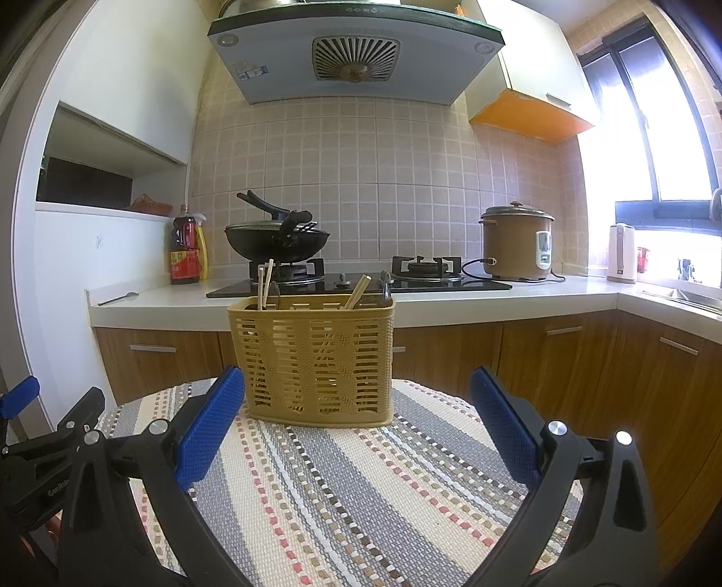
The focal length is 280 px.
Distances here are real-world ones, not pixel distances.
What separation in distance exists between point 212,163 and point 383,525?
4.129ft

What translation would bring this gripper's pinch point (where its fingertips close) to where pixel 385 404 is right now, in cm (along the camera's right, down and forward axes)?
(2.9, 9.0, 17.0)

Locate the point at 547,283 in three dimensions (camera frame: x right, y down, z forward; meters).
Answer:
(0.579, -0.032, 0.714)

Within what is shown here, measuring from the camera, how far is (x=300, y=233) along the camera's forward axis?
0.668 m

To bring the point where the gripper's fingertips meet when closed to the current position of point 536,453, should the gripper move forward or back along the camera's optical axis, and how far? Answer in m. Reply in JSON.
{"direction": "back", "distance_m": 0.071}

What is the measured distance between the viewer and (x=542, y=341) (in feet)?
1.837

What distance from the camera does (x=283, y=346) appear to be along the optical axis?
0.285 metres

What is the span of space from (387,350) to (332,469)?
0.136 metres

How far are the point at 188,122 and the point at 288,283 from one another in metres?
0.906

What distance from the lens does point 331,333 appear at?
0.277 meters

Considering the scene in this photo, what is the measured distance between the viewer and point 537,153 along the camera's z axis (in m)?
1.055

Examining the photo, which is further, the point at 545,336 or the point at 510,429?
the point at 545,336

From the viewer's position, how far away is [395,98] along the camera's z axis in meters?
0.977

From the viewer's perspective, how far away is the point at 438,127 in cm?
101.2

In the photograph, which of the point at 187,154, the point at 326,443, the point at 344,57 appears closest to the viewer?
the point at 326,443

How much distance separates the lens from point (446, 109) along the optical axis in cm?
99.8

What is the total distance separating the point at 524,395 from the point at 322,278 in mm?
644

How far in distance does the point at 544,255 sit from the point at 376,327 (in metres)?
0.762

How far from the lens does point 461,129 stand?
101.9 centimetres

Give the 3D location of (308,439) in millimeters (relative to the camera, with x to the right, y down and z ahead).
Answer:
(-57, 163, 279)

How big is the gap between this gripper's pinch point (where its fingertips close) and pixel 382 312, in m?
0.146

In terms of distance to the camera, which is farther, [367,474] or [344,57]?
[344,57]

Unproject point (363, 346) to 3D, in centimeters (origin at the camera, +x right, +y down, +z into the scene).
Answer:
(0.4, 5.3, 28.1)

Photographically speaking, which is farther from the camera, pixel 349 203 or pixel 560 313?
pixel 349 203

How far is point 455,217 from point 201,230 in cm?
103.3

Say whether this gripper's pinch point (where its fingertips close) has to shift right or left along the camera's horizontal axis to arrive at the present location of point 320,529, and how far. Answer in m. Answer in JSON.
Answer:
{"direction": "left", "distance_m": 0.032}

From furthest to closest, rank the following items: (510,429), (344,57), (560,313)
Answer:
(344,57) → (560,313) → (510,429)
